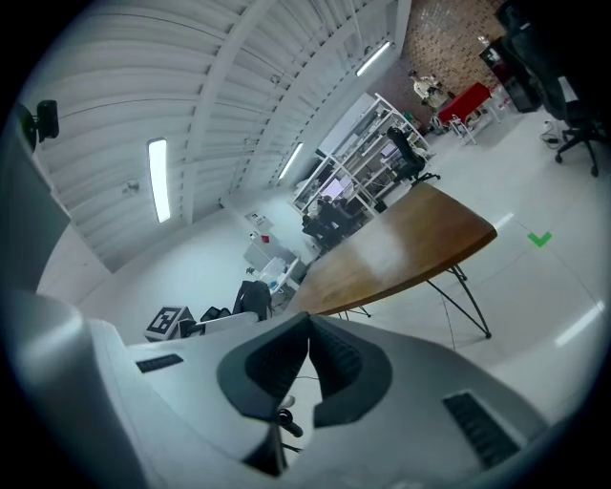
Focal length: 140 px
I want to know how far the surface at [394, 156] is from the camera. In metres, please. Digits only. 2.28
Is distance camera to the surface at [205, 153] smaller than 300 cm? yes
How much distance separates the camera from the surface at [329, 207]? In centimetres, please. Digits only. 231
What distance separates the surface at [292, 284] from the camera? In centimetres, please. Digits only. 162
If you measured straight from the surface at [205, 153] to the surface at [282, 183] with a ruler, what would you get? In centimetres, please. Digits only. 266
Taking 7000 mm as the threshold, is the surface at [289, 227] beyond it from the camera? no
